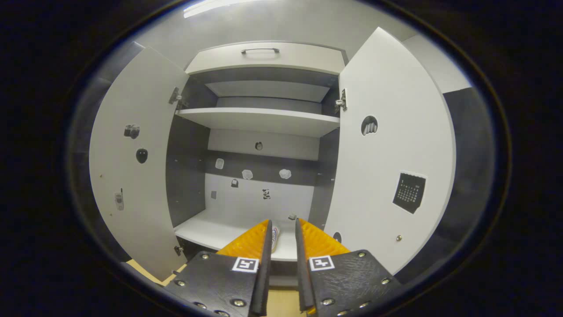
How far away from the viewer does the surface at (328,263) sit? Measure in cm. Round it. Depth: 6 cm.
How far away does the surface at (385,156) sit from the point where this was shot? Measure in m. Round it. The depth is 0.14 m.
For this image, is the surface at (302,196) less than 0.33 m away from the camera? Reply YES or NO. NO
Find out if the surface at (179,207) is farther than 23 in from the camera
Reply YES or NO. NO
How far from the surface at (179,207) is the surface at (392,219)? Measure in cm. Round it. About 56 cm apart.
